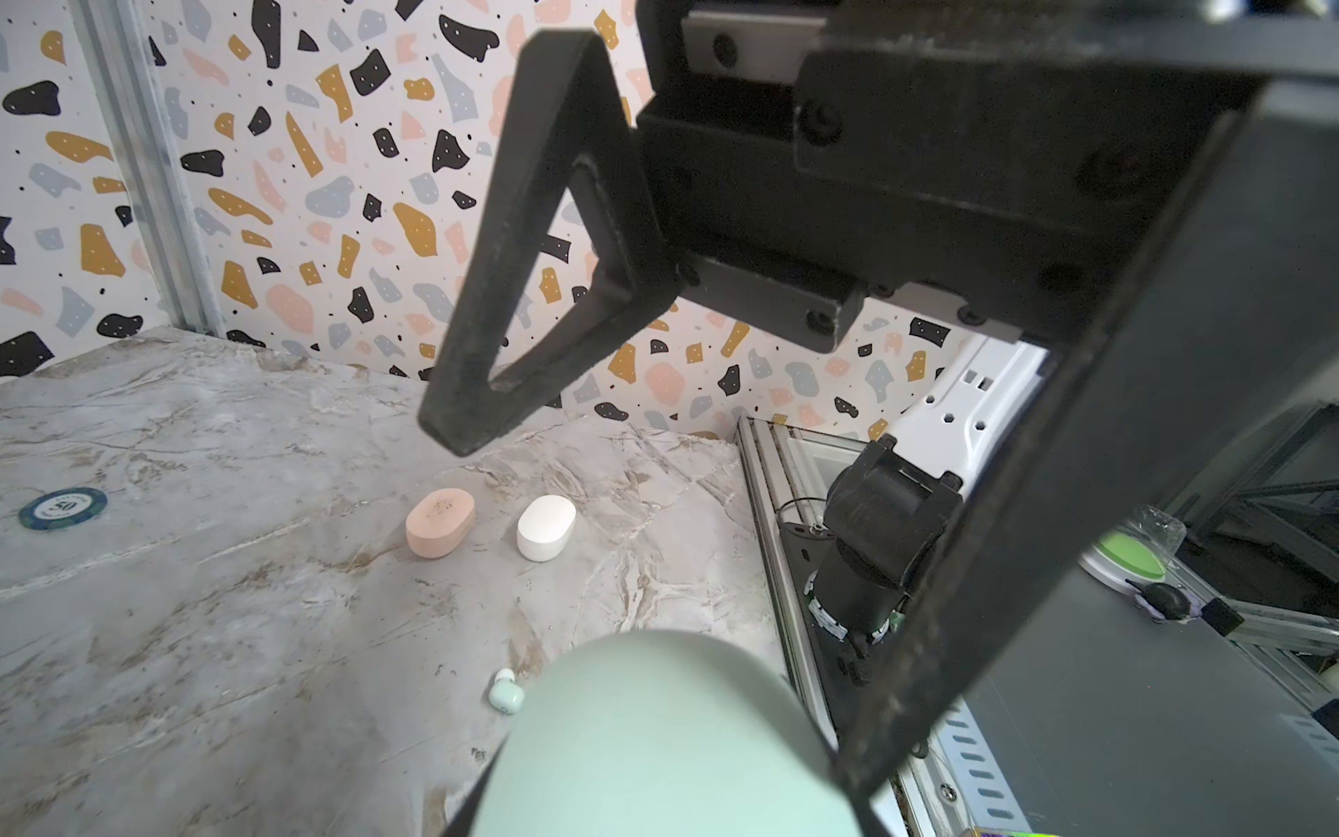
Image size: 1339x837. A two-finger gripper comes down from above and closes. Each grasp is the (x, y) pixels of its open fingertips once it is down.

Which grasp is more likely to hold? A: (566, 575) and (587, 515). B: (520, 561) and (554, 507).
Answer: B

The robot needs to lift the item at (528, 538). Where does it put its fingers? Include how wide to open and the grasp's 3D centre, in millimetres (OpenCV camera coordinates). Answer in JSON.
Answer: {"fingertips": [[513, 523], [580, 546]], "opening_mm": 62, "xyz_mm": [-99, 76, 405]}

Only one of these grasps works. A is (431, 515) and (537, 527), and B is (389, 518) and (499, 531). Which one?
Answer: B

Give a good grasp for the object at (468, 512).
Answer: [[402, 520], [479, 543]]

